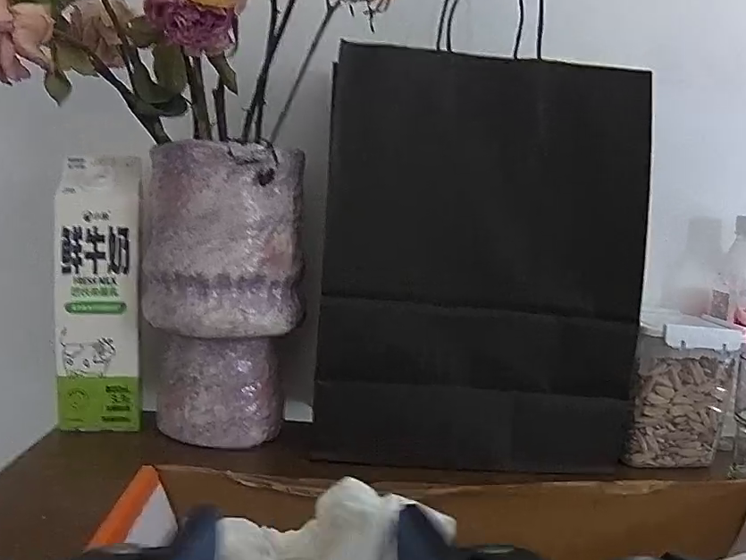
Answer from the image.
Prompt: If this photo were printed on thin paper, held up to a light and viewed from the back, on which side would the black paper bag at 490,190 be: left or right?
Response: left

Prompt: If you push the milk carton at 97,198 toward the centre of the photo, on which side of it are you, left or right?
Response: left

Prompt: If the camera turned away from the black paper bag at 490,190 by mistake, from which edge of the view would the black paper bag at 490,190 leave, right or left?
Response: right

